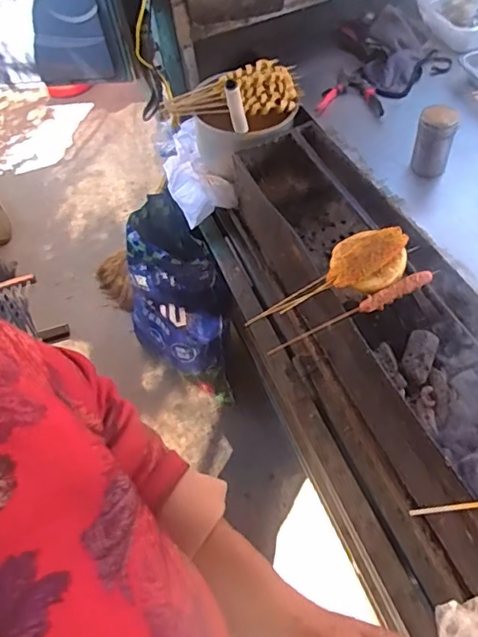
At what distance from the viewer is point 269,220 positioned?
1.116 m

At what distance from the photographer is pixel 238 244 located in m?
1.266

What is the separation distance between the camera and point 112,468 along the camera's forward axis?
26.1 centimetres

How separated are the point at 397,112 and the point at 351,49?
0.194 metres

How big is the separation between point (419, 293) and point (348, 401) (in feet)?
0.855

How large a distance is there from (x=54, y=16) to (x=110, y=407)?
182.3 centimetres

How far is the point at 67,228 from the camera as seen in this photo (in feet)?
6.592

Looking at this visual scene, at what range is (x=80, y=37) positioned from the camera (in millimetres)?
1826

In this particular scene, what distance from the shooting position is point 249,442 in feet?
5.104

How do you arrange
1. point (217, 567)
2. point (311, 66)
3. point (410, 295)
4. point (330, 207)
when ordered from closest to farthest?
point (217, 567) < point (410, 295) < point (330, 207) < point (311, 66)

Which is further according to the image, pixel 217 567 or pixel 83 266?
pixel 83 266

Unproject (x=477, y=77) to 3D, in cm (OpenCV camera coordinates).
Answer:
(50.4, -50.9, 111.9)

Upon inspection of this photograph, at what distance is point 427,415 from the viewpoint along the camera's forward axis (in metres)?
0.777

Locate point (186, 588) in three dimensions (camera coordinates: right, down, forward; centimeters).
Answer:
(-2.9, 14.8, 30.9)

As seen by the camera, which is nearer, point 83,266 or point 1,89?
point 83,266

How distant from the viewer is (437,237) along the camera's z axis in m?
1.010

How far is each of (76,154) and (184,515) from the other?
2.108m

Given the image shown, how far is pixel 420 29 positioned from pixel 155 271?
825 millimetres

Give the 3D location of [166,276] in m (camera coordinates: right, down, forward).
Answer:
(-0.182, -0.107, 1.352)

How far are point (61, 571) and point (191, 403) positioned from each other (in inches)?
56.05

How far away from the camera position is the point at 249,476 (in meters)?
1.520

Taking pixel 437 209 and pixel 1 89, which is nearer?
pixel 437 209

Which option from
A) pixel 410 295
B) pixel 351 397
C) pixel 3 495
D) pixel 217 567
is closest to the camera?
pixel 3 495
